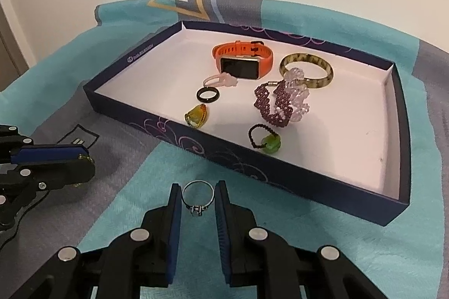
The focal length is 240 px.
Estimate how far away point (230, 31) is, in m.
0.295
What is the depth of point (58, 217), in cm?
15.9
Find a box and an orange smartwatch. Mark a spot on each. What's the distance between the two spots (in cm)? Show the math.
Box: at (345, 158), depth ≈ 15.7 cm
Orange smartwatch: at (243, 59), depth ≈ 22.8 cm
Offset across the image ≈ 11.7 cm
Depth offset = 22.8 - 15.7 = 7.1 cm
Straight-line distance = sqrt(offset across the image^2 + depth offset^2) = sqrt(11.7^2 + 7.1^2) = 13.7 cm
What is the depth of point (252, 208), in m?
0.146
